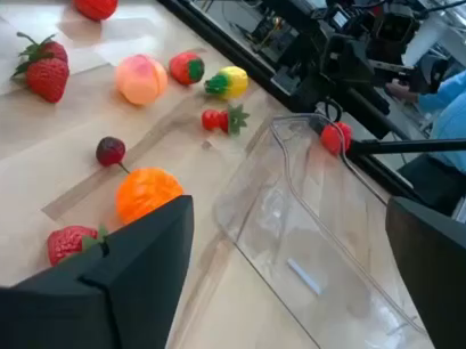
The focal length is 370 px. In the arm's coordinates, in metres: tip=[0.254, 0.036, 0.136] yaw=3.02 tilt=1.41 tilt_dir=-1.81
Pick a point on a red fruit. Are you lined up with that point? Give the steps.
Red fruit: pixel (66, 238)
Where the gripper would land if it went straight down: below the picture
Error right in the picture ≈ -0.049 m
Error up in the picture ≈ 0.063 m
Picture right, in the arm's axes = (cos(yaw), sin(yaw)) = (cos(3.02), sin(3.02)) = (-0.993, 0.121)
Picture up, in the arm's axes = (-sin(yaw), cos(yaw)) = (-0.121, -0.993)
Move = error right * picture right + error up * picture up = -0.049 * (-0.993, 0.121) + 0.063 * (-0.121, -0.993) = (0.041, -0.068) m
Target = tip + move = (0.254, 0.036) + (0.041, -0.068) = (0.295, -0.032) m
Distance to move = sqrt(0.041^2 + (-0.068)^2) = 0.079 m
Lined up (within 0.02 m)? 0.079 >= 0.02, so no
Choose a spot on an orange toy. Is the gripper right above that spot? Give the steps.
Orange toy: pixel (149, 188)
Where the gripper would land if it went straight down: below the picture
Error right in the picture ≈ -0.020 m
Error up in the picture ≈ 0.113 m
Picture right, in the arm's axes = (cos(yaw), sin(yaw)) = (cos(3.02), sin(3.02)) = (-0.993, 0.121)
Picture up, in the arm's axes = (-sin(yaw), cos(yaw)) = (-0.121, -0.993)
Move = error right * picture right + error up * picture up = -0.020 * (-0.993, 0.121) + 0.113 * (-0.121, -0.993) = (0.006, -0.115) m
Target = tip + move = (0.254, 0.036) + (0.006, -0.115) = (0.260, -0.079) m
Distance to move = sqrt(0.006^2 + (-0.115)^2) = 0.115 m
Lined up (within 0.02 m)? 0.115 >= 0.02, so no
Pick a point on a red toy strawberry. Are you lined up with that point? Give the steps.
Red toy strawberry: pixel (228, 120)
Where the gripper would land if it went straight down: below the picture
Error right in the picture ≈ 0.032 m
Error up in the picture ≈ 0.281 m
Picture right, in the arm's axes = (cos(yaw), sin(yaw)) = (cos(3.02), sin(3.02)) = (-0.993, 0.121)
Picture up, in the arm's axes = (-sin(yaw), cos(yaw)) = (-0.121, -0.993)
Move = error right * picture right + error up * picture up = 0.032 * (-0.993, 0.121) + 0.281 * (-0.121, -0.993) = (-0.066, -0.275) m
Target = tip + move = (0.254, 0.036) + (-0.066, -0.275) = (0.188, -0.239) m
Distance to move = sqrt((-0.066)^2 + (-0.275)^2) = 0.283 m
Lined up (within 0.02 m)? 0.283 >= 0.02, so no
